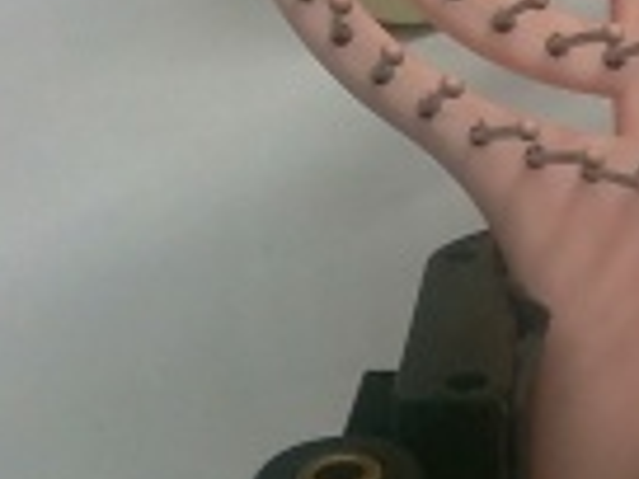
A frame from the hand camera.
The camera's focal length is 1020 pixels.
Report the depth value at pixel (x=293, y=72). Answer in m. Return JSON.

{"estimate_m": 0.288}

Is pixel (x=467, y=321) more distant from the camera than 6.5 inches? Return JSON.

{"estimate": false}

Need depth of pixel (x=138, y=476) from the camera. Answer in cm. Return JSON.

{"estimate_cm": 20.5}

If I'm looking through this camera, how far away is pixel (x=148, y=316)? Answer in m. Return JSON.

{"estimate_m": 0.233}

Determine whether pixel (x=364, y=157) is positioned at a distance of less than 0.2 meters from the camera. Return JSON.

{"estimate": false}

